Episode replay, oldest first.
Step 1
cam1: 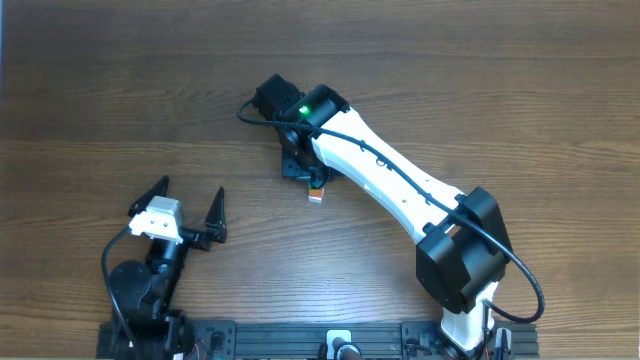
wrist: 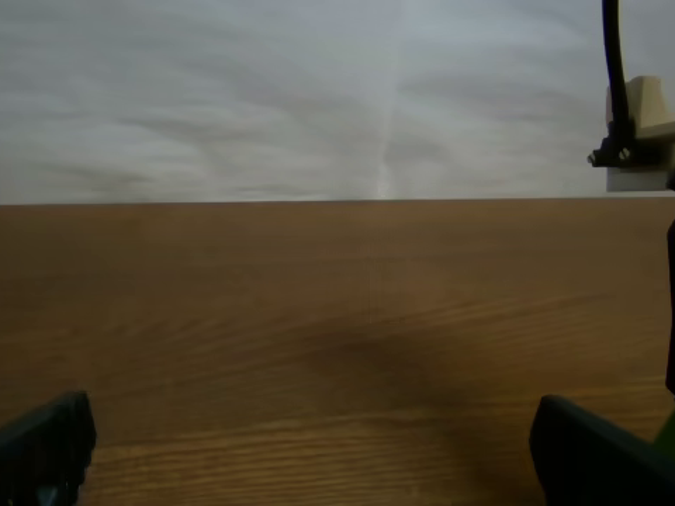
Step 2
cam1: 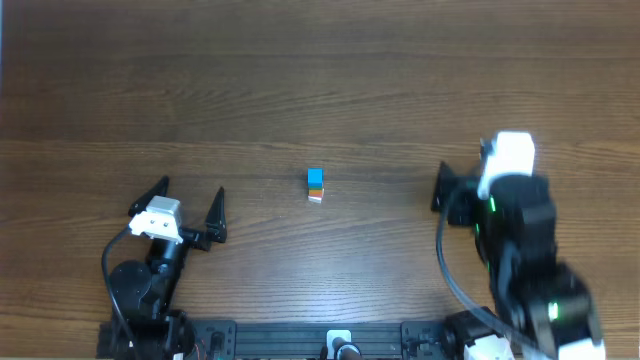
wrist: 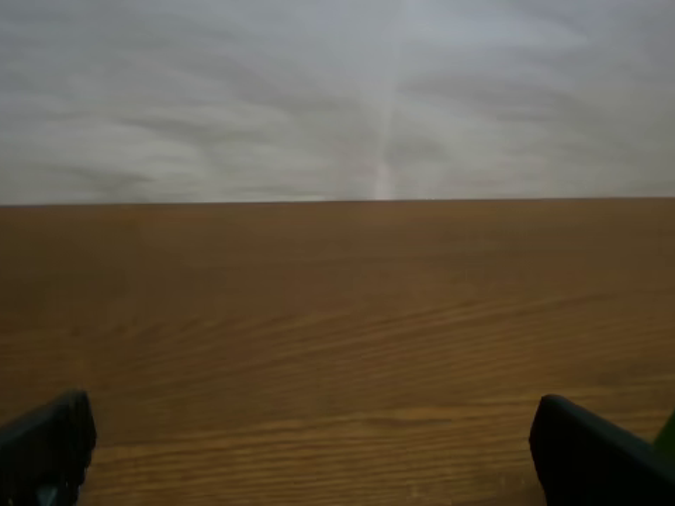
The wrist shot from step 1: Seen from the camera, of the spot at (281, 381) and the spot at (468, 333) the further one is the spot at (468, 333).
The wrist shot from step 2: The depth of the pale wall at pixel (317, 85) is 588mm.
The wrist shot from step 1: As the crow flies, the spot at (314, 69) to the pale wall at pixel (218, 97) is 126mm.
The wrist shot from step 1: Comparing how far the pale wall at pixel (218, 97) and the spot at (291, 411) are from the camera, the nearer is the spot at (291, 411).
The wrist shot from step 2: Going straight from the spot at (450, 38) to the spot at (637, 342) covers 418mm.
